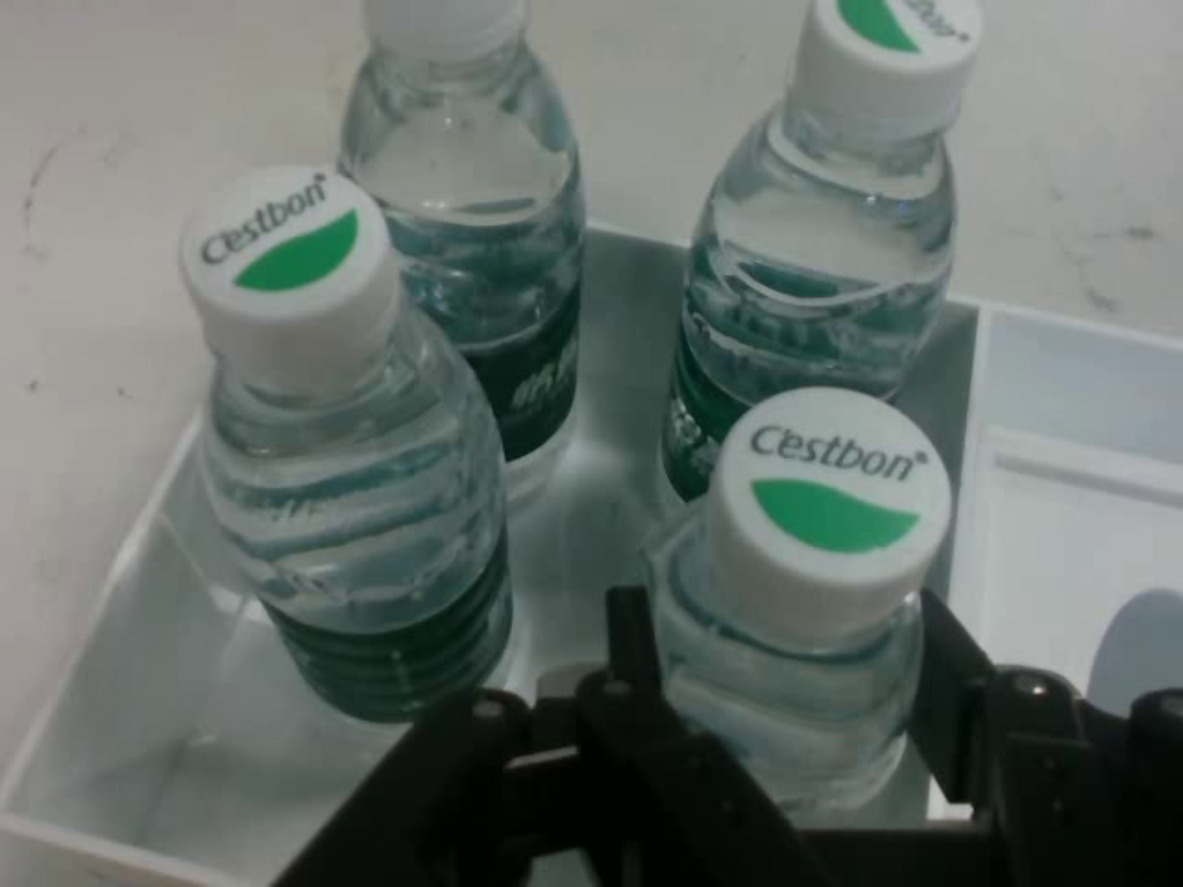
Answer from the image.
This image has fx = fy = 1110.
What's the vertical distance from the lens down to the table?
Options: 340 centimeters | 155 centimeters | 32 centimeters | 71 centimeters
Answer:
32 centimeters
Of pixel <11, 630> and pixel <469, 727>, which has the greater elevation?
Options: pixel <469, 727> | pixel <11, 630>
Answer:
pixel <469, 727>
